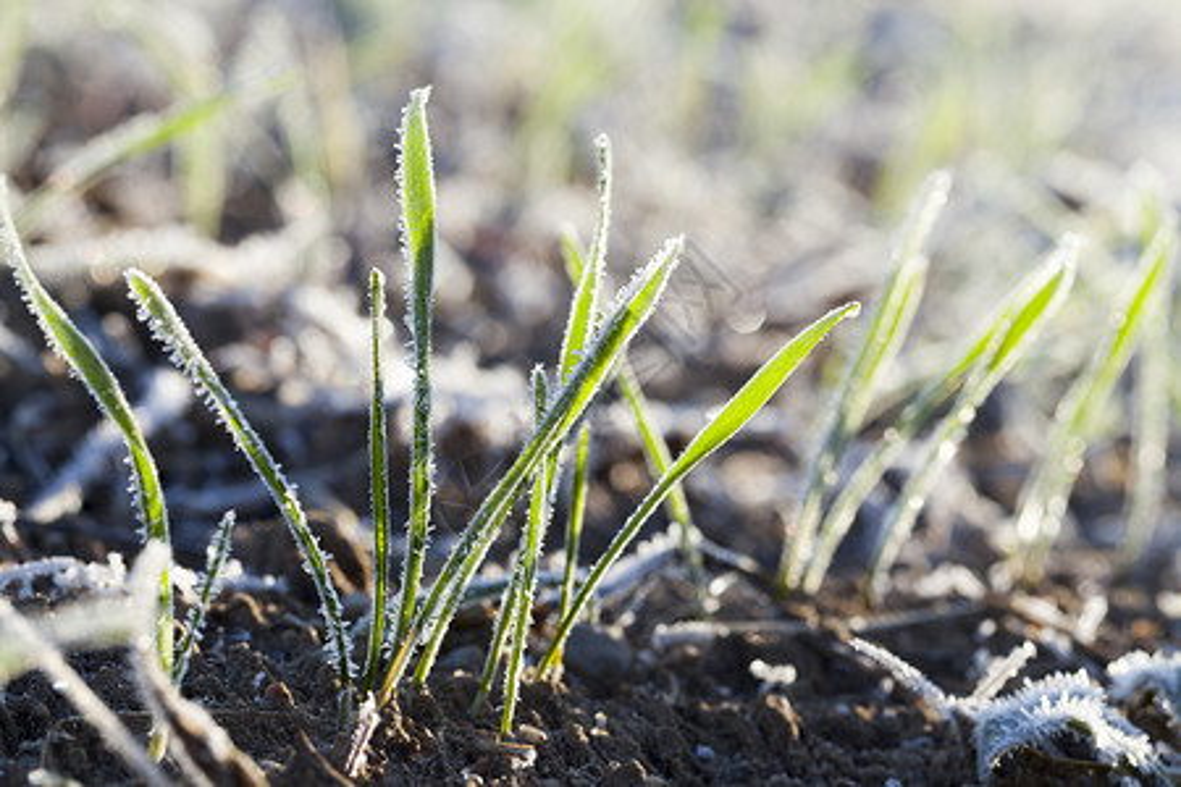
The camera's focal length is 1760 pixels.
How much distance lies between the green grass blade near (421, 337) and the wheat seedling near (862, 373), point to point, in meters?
0.14 meters
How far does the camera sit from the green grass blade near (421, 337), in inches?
12 inches
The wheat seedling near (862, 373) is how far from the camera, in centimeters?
41 centimeters
